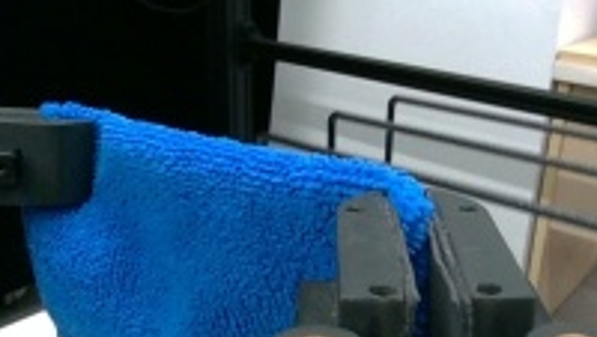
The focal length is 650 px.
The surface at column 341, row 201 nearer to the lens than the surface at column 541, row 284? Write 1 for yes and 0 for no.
1
